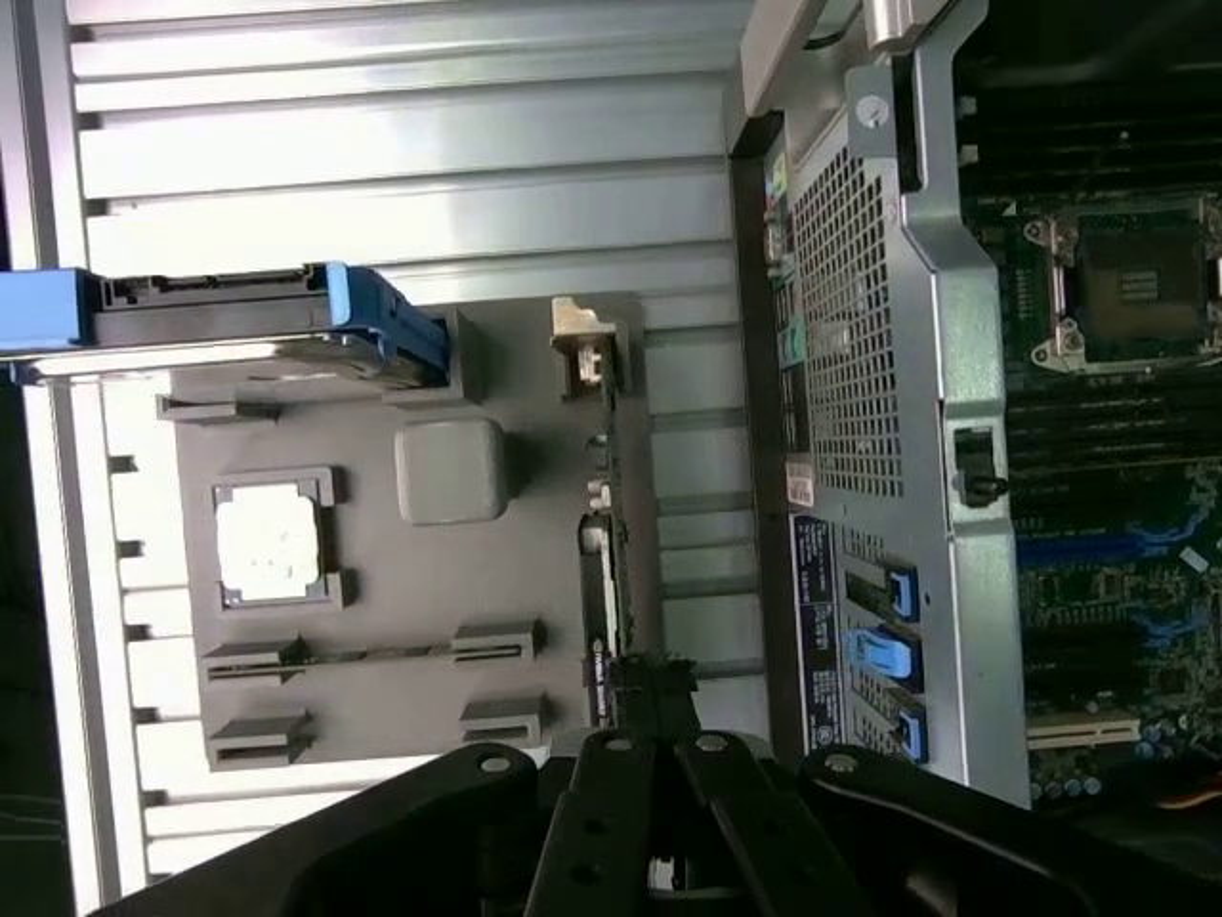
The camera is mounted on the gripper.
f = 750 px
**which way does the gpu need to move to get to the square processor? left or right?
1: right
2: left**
2: left

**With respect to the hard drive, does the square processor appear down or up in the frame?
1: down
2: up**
1: down

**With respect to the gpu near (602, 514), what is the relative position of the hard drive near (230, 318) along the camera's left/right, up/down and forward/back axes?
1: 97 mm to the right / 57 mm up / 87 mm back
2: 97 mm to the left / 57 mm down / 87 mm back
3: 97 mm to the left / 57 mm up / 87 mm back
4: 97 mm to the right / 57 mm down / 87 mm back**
3: 97 mm to the left / 57 mm up / 87 mm back

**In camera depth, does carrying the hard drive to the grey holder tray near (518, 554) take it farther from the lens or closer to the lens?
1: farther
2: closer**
1: farther

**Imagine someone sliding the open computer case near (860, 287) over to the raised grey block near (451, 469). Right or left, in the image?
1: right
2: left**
2: left

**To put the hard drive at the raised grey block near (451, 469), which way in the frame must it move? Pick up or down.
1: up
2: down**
2: down

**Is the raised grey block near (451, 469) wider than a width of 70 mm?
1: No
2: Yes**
1: No

